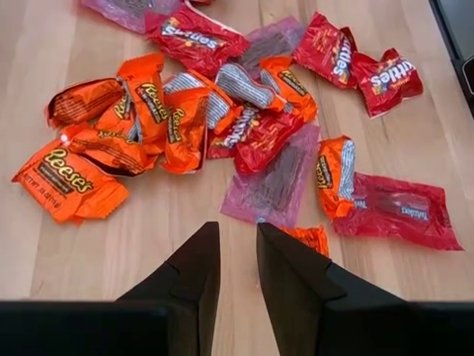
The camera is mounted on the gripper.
1. Scanning the photo from top to bottom, which of the red packet near <390, 83> or the pinkish-mauve wrapper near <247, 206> would you reach last?
the pinkish-mauve wrapper
2. Is pulling the pinkish-mauve wrapper to the left in the photo a way to move it away from the red packet near <390, 83>?
yes
3. If a cloth is pulled across the picture starting from the right edge, which gets covered first: the pinkish-mauve wrapper or the orange packet near <78, 104>?
the pinkish-mauve wrapper
4. Which direction in the camera image, right or left, would you advise sending the gripper so it ends up farther from the orange packet near <78, 104>?
right
